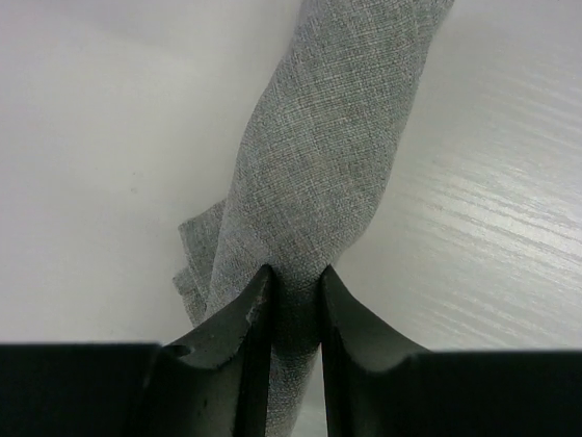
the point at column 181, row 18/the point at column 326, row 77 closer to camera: the point at column 326, row 77
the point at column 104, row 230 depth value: 19 cm
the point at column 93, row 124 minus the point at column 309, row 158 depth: 6 cm
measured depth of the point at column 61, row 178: 20 cm
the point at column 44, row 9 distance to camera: 21 cm
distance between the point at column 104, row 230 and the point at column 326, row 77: 13 cm
